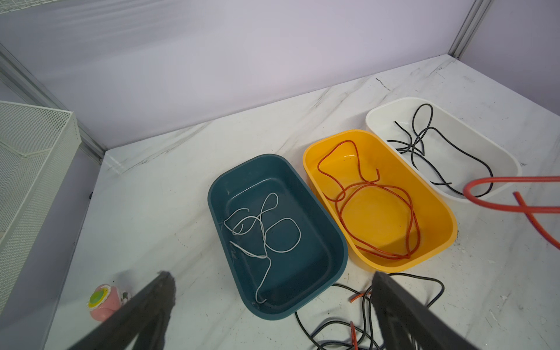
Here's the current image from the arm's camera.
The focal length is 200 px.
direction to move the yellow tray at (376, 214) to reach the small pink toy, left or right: left
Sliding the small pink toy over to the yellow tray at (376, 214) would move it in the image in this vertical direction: up.
